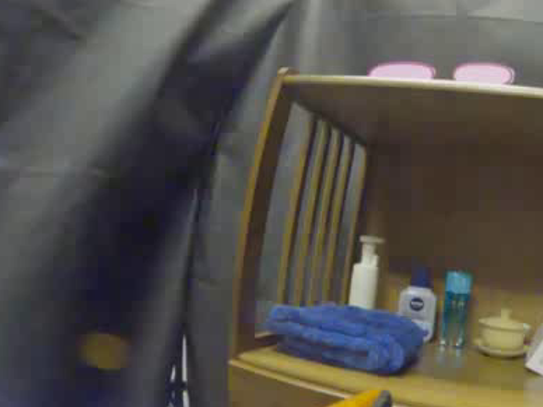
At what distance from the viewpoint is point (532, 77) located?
2.429ft

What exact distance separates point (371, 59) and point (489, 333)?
2.260 feet

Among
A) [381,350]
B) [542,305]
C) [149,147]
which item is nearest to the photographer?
[381,350]

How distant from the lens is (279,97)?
577 mm

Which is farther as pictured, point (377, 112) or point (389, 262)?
point (389, 262)

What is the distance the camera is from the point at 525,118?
47.6 cm

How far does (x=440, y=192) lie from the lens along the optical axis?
0.764 metres

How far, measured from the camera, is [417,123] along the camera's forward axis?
0.617m

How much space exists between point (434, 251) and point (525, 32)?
1.772 feet

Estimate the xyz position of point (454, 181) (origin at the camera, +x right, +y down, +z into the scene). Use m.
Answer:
(0.317, -0.046, 0.753)

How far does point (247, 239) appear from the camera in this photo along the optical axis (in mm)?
554

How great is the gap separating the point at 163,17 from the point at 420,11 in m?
0.560

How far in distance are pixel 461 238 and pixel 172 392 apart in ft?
2.640

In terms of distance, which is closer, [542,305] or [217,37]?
[542,305]

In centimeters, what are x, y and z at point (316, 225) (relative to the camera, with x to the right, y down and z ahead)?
(7.1, 3.9, 71.4)

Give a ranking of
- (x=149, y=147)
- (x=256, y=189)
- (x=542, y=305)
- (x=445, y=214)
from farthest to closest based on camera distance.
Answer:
1. (x=149, y=147)
2. (x=445, y=214)
3. (x=542, y=305)
4. (x=256, y=189)

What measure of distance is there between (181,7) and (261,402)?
31.55 inches

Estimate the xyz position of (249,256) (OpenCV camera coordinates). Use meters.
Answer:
(-0.029, 0.071, 0.560)

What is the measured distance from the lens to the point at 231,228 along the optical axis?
38.03 inches

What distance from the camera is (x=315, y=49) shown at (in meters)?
1.018

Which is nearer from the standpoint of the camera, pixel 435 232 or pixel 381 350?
pixel 381 350

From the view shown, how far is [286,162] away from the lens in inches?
38.96

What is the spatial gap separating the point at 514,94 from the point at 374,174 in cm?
42.6
